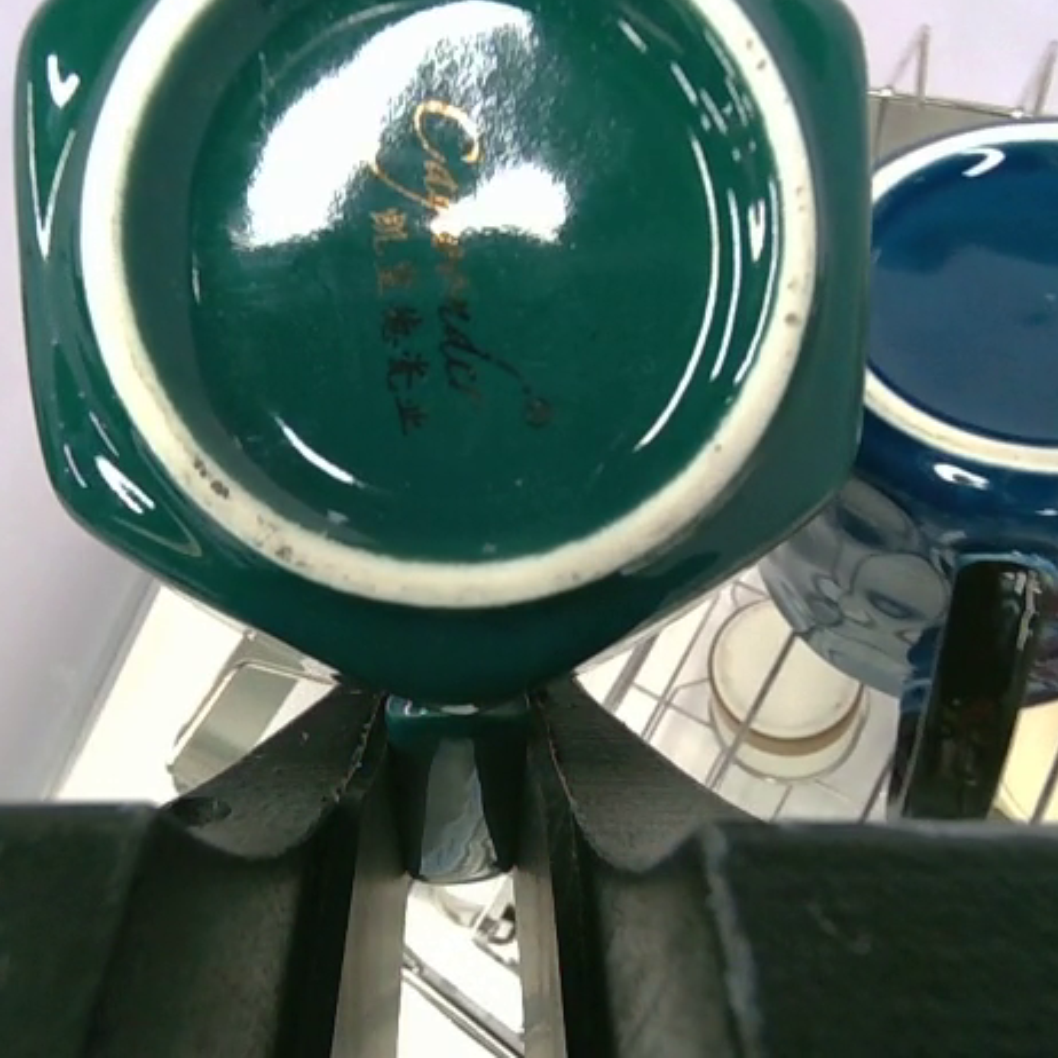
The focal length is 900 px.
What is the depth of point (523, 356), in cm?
8.3
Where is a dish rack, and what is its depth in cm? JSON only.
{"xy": [651, 681], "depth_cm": 55.7}
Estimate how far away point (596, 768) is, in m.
0.09
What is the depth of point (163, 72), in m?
0.08
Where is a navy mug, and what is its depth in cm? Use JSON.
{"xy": [1022, 525], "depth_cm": 12.9}
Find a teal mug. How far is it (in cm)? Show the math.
Pixel: (447, 278)
Edge pixels: (28, 332), (864, 332)
Size in pixels = 864 - 28 = 836 px
Actual size ≈ 7.9 cm
Depth = focal length × actual size / size in pixels = 900 × 7.9 / 836 = 8.5 cm
